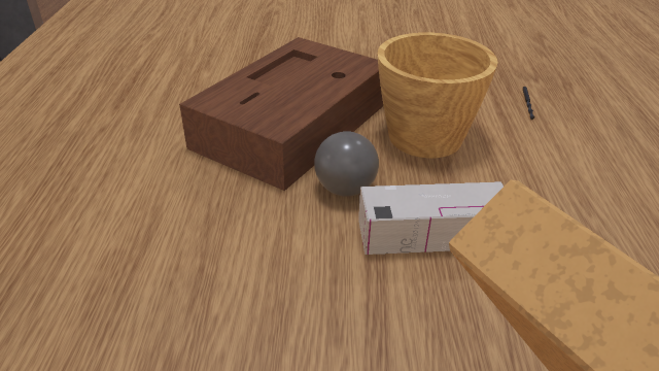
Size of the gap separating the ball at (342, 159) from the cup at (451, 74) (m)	0.037
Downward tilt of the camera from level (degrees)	38
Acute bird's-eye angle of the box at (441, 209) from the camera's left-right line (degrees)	4
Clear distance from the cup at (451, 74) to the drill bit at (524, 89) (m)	0.065
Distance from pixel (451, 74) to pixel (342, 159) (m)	0.139
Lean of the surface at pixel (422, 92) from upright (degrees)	8
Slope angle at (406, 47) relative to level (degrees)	82
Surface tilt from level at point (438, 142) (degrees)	77
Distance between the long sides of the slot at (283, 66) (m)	0.025
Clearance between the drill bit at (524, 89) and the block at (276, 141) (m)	0.119
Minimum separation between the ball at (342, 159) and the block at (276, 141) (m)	0.012
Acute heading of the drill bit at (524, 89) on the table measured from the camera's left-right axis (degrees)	82
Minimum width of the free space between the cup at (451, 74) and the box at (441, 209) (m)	0.059
